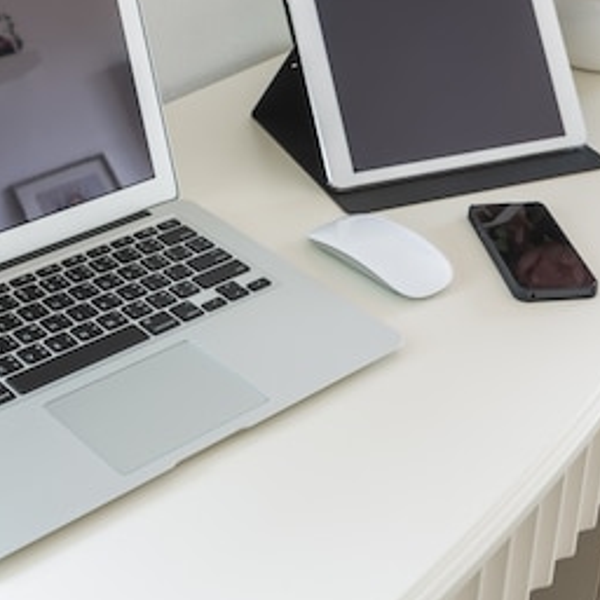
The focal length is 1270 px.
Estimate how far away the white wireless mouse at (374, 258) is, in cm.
97.2
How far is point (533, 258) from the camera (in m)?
0.98
